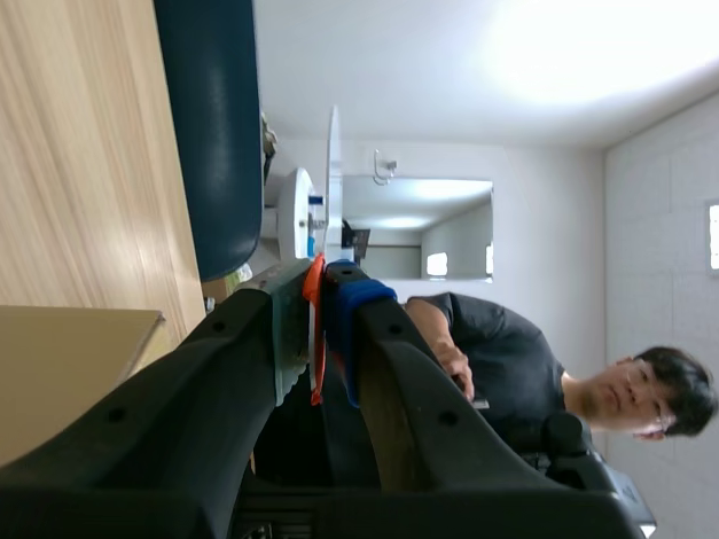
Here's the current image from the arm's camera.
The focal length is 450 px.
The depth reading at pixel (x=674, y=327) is 2.19 metres.
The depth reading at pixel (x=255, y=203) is 0.60 metres.
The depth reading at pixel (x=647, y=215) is 2.39 metres.
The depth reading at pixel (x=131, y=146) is 0.37 metres.
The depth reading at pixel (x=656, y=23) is 1.51 metres.
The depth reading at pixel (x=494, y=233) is 2.73 metres.
